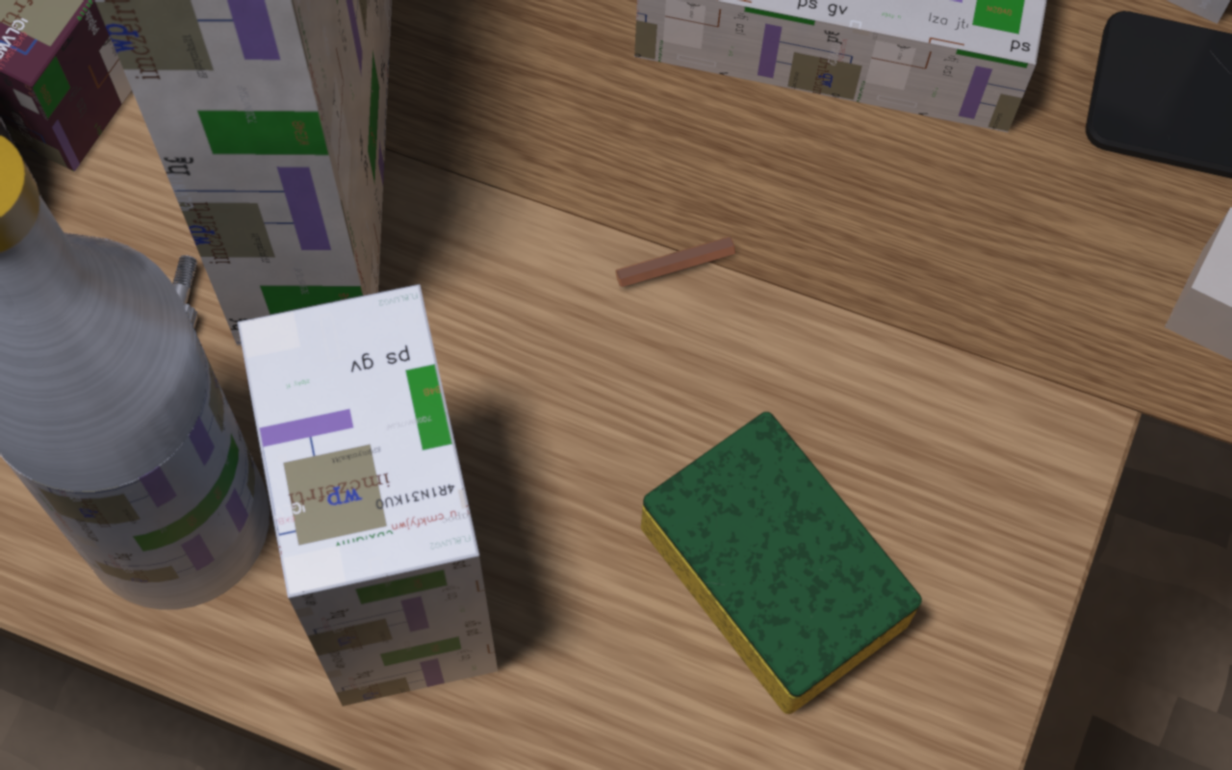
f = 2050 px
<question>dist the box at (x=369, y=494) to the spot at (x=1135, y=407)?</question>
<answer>13.8 inches</answer>
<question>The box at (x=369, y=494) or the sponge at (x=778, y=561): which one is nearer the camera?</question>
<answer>The box</answer>
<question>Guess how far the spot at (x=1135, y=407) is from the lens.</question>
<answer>33.5 inches</answer>
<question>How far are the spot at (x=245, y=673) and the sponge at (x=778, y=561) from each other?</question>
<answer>8.4 inches</answer>
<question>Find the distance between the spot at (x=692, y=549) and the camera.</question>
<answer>31.1 inches</answer>
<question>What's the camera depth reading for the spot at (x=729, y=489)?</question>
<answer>31.4 inches</answer>
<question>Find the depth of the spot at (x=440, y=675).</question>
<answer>31.2 inches</answer>
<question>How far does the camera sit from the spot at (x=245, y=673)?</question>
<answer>31.8 inches</answer>
